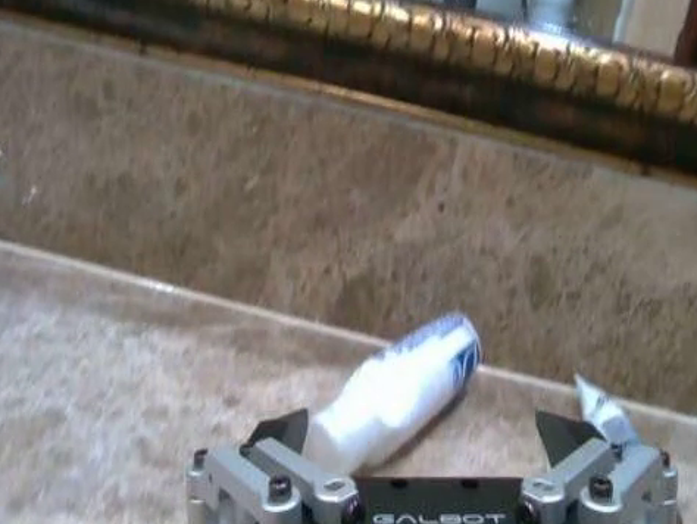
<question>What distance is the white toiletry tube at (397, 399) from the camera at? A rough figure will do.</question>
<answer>It's 10 inches away.</answer>
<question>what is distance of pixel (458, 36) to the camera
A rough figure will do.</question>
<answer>Roughly 11 inches.</answer>
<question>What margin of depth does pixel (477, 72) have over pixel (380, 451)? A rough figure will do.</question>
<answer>2 inches more distance.</answer>
